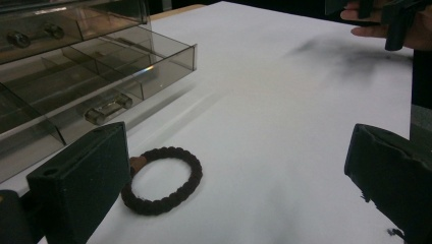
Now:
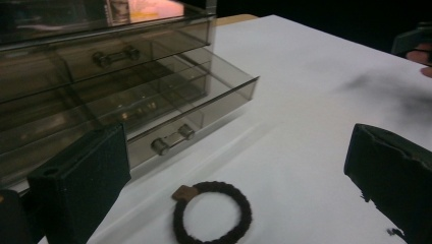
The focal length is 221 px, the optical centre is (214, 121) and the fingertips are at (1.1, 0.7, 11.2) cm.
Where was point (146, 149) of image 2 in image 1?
[81, 122]
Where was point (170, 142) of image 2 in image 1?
[105, 111]
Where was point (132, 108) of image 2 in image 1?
[70, 91]
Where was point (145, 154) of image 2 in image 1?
[81, 126]
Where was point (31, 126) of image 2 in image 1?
out of view
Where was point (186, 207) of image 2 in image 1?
[135, 176]
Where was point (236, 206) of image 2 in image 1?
[188, 167]
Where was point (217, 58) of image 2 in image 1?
[156, 35]
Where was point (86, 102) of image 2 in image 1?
[11, 88]
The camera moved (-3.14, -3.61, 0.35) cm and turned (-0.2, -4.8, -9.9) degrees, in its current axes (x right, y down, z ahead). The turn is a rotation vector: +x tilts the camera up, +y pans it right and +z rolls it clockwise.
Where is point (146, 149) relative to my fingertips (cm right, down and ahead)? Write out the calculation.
Same point in image 1: (81, 122)
Lens distortion: small
With the camera's turn undone = (81, 122) rotated by (0.2, 4.8, 9.9) degrees = (107, 101)
Shift in y = 101 - 149 = -48 px
Pixels from centre = 101 - 121 = -20 px
Depth = (focal length * move down - pixels from centre * move ahead) / shift = (221 * (-3.61) - (-20) * 0.35) / (-48) = (-797.81 - (-7)) / (-48) = -790.81 / (-48) = 16.5 cm
Right of the camera = (x - centre x) * depth / focal length = (146 - 214) * 16.5 / 221 = -5.1 cm
Down from the camera = (y - centre y) * depth / focal length = (149 - 121) * 16.5 / 221 = 2.1 cm
Offset = (right, down, depth) - fingertips = (-5.1, 2.1, 16.5) - (1.1, 0.7, 11.2) = (-6.2, 1.4, 5.3) cm
Is that point where the fingertips would close? no
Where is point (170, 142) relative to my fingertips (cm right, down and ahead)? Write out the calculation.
Same point in image 1: (105, 111)
Lens distortion: small
With the camera's turn undone = (105, 111) rotated by (0.2, 4.8, 9.9) degrees = (130, 94)
Shift in y = 94 - 142 = -48 px
Pixels from centre = 94 - 121 = -27 px
Depth = (focal length * move down - pixels from centre * move ahead) / shift = (221 * (-3.61) - (-27) * 0.35) / (-48) = (-797.81 - (-9.45)) / (-48) = -788.36 / (-48) = 16.4 cm
Right of the camera = (x - centre x) * depth / focal length = (170 - 214) * 16.4 / 221 = -3.3 cm
Down from the camera = (y - centre y) * depth / focal length = (142 - 121) * 16.4 / 221 = 1.6 cm
Offset = (right, down, depth) - fingertips = (-3.3, 1.6, 16.4) - (1.1, 0.7, 11.2) = (-4.4, 0.9, 5.2) cm
Is that point where the fingertips would close? no
